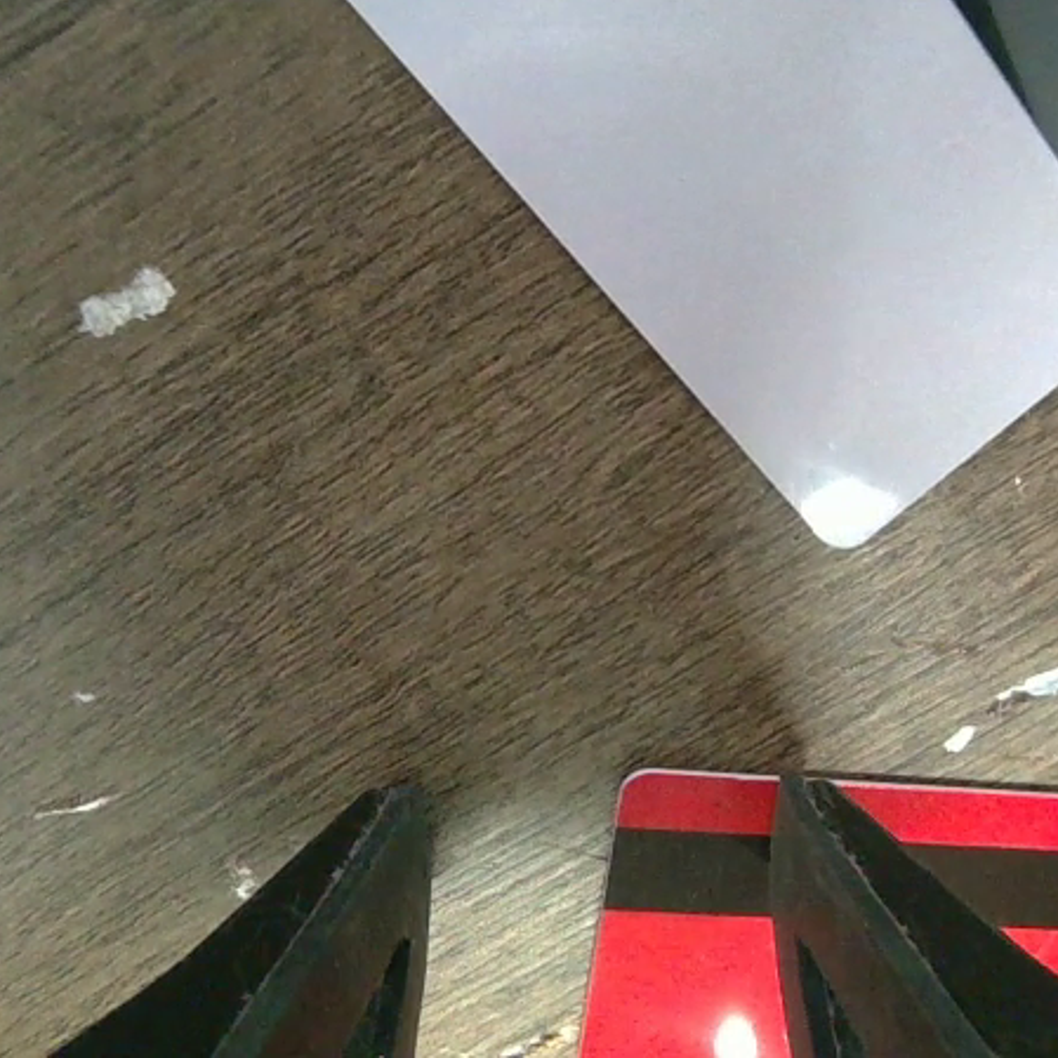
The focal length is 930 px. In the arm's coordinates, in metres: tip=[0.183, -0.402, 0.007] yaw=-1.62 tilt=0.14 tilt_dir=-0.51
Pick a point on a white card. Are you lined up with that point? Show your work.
White card: at (776, 210)
Spot straight below the gripper: (600, 823)
Error right in the picture: about 0.015 m
Error up in the picture: about 0.061 m
Picture right, in the arm's axes = (cos(yaw), sin(yaw)) = (cos(-1.62), sin(-1.62)) = (-0.049, -0.999)
Picture up, in the arm's axes = (-sin(yaw), cos(yaw)) = (0.999, -0.049)
Move = error right * picture right + error up * picture up = 0.015 * (-0.049, -0.999) + 0.061 * (0.999, -0.049) = (0.060, -0.018) m
New position = tip + move = (0.183, -0.402) + (0.060, -0.018) = (0.243, -0.420) m
Length of the move = sqrt(0.060^2 + (-0.018)^2) = 0.063 m
Lined up (within 0.02 m)? 0.063 >= 0.02, so no
